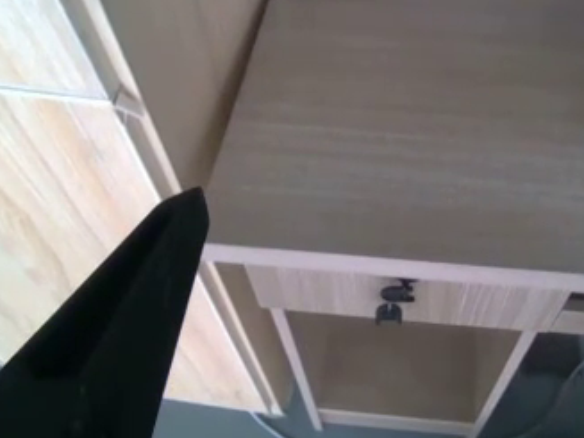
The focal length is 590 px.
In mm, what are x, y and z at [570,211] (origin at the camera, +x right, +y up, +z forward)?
(232, 6, 466)

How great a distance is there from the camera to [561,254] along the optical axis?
44.4 centimetres

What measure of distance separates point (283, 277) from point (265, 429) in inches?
25.60

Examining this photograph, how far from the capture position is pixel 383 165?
20.20 inches

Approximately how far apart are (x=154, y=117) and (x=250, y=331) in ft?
1.357

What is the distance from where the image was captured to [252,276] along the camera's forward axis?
55.4 cm

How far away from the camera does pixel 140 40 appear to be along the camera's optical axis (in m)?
0.439

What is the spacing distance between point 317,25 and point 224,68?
0.116 m

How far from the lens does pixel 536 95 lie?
0.546 m

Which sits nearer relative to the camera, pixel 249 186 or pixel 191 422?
pixel 249 186

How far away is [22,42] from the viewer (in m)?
0.405

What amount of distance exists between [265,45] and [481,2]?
0.794 feet

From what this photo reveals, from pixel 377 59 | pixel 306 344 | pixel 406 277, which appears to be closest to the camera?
pixel 406 277

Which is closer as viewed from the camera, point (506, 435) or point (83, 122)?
point (83, 122)

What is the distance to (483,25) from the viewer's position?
61.0 cm

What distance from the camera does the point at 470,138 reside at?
0.522m

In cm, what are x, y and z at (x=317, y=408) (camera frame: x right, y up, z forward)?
(4.4, -31.0, 96.8)

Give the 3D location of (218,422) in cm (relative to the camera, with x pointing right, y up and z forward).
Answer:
(-13.0, -37.8, 111.8)

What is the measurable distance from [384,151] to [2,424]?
46.5 cm

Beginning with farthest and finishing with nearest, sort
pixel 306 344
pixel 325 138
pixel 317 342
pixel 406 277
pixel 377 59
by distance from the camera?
pixel 317 342
pixel 306 344
pixel 377 59
pixel 325 138
pixel 406 277

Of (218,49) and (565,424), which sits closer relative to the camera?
(218,49)

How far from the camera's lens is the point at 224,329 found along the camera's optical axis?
751 mm

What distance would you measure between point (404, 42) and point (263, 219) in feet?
0.835
